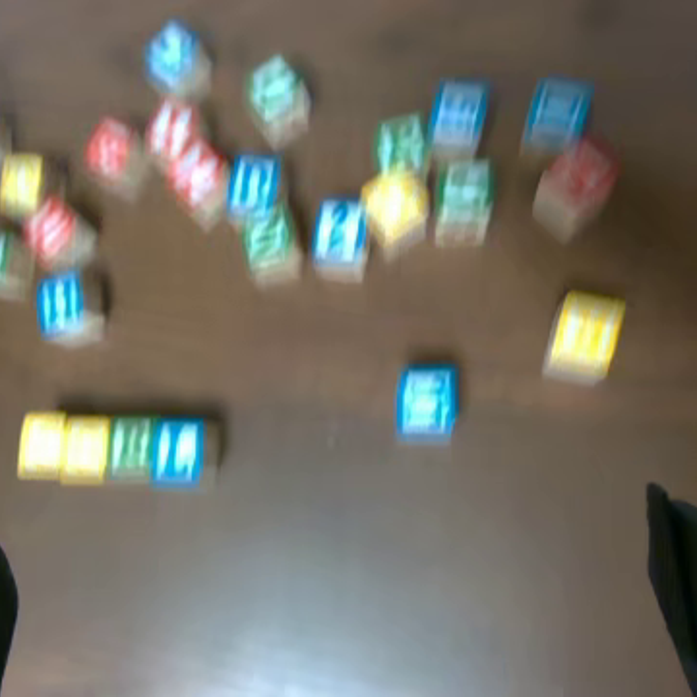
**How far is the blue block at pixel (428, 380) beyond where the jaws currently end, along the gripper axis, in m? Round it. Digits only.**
0.24

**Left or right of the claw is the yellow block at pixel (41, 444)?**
left

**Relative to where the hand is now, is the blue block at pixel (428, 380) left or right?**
right

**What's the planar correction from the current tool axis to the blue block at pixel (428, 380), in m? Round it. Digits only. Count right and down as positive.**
[0.06, 0.09]

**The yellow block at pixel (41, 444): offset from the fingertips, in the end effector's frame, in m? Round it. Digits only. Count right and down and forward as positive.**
[-0.17, 0.14, 0.25]

